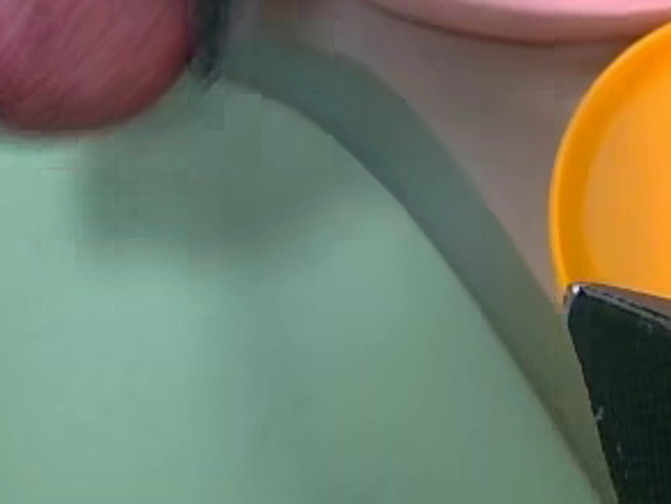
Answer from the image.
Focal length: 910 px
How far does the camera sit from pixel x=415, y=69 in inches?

approx. 10.8 in

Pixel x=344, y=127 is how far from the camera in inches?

approx. 10.2 in

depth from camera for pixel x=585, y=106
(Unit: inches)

approx. 9.5 in

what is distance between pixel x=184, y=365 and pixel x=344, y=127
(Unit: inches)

approx. 3.4 in

